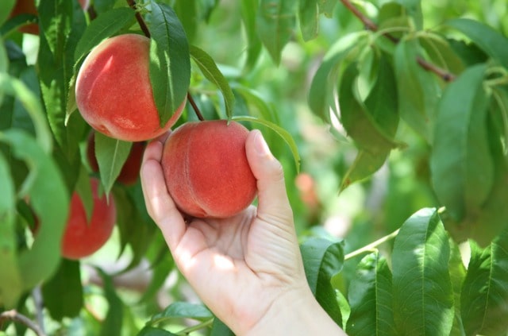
Question: Give me the range from the camera to the ripe peach located at (121, 90). Tell me briefly.
Answer: Around 92.5 cm.

Question: Before the grasp: does the ripe peach located at (121, 90) fit within a 5 cm grip aperture? True or false?
Answer: False

